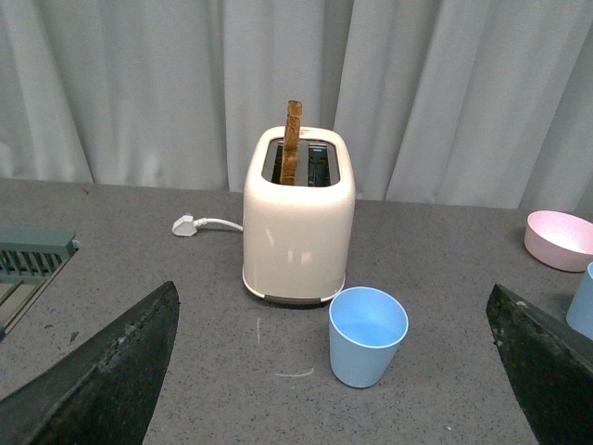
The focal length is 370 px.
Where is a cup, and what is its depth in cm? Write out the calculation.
Position in the image: (367, 336)
Edges: (338, 378), (382, 291)
Span in pixels = √((382 − 338)² + (378 − 291)²) = 97 px
True span ≈ 10.1 cm
Distance = focal length × true span / span in pixels = 370 × 10.1 / 97 = 38.5 cm
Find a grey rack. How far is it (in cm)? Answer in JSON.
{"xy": [29, 260], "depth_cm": 57.6}
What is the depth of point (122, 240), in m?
0.581
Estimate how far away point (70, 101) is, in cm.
64.9
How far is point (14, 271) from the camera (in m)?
0.588
